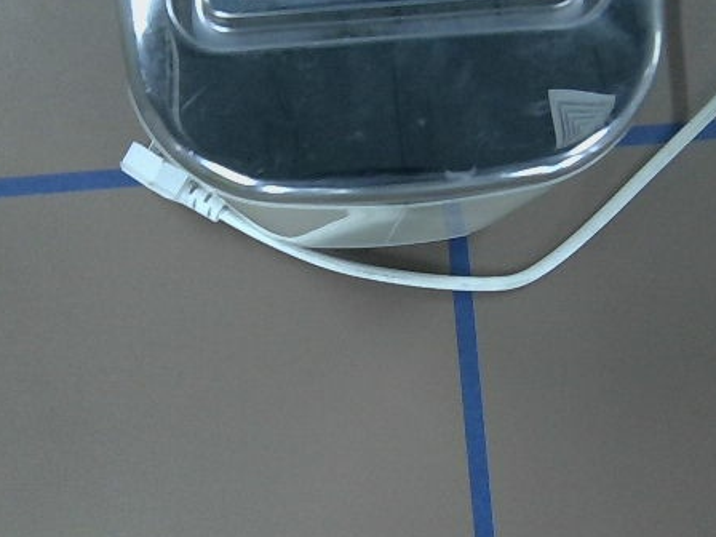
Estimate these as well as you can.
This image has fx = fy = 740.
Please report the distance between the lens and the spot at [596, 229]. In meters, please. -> Around 0.386 m.
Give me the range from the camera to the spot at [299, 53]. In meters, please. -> Around 0.208 m.
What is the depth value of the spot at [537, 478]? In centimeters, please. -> Around 38.2 cm.
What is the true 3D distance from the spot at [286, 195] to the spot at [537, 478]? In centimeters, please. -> Around 24.4 cm.
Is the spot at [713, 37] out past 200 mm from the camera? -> Yes.
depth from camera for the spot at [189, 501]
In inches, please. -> Around 15.0 in.
